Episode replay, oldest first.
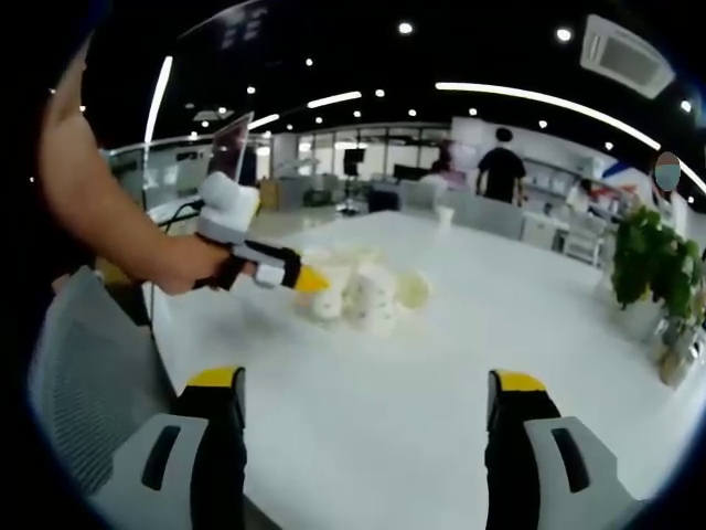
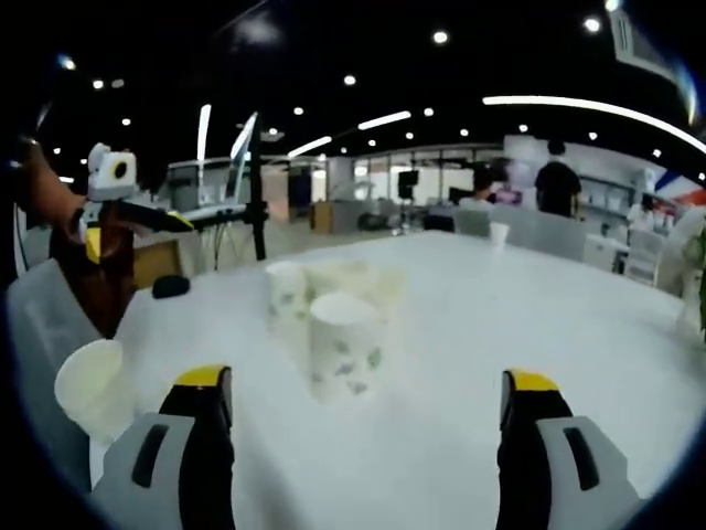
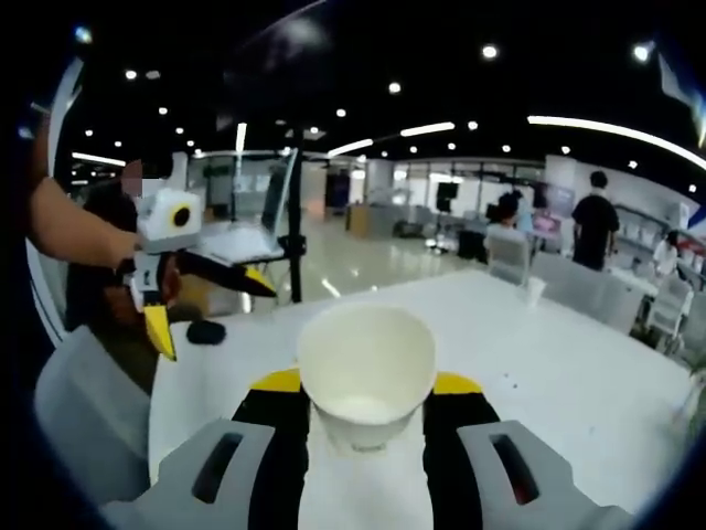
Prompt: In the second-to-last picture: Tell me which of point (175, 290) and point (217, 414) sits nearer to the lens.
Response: Point (217, 414).

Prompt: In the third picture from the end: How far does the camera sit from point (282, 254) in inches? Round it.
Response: Maybe 12 inches.

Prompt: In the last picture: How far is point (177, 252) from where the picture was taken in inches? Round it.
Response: 9 inches from the camera.

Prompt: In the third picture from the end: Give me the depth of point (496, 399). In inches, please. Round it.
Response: I'd estimate 3 inches.

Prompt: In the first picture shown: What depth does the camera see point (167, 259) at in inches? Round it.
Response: Somewhere near 8 inches.

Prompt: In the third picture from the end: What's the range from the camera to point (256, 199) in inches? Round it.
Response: Close to 11 inches.

